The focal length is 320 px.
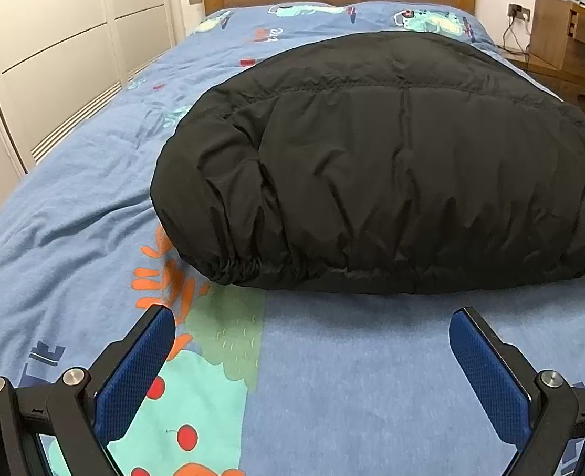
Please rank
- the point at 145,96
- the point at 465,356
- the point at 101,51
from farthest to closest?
the point at 101,51, the point at 145,96, the point at 465,356

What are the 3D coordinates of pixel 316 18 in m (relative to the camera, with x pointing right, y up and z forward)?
(0.087, 0.883, 1.096)

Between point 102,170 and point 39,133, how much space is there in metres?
0.710

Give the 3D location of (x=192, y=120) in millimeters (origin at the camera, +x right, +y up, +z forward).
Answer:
(-106, 122, 315)

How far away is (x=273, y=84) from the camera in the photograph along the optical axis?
0.294 m

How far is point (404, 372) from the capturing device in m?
0.240

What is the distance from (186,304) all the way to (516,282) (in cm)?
30.9

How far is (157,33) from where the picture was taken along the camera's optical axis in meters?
1.401

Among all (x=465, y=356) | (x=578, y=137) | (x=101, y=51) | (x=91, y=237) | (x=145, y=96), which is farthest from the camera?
(x=101, y=51)

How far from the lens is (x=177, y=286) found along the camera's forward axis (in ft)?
1.037

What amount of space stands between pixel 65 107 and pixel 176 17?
104.5 centimetres

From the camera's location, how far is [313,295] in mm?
301

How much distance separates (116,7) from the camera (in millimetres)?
1023

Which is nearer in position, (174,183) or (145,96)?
(174,183)

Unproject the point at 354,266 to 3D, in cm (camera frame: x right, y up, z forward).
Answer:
(4.6, -2.2, 24.0)

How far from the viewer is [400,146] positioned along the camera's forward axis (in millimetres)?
233

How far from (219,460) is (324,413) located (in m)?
0.090

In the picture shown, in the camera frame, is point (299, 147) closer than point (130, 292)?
Yes

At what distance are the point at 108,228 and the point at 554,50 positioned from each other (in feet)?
6.845

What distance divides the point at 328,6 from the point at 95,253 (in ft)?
4.534

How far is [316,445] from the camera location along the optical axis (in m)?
0.207

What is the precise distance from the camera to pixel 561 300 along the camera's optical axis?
253 mm
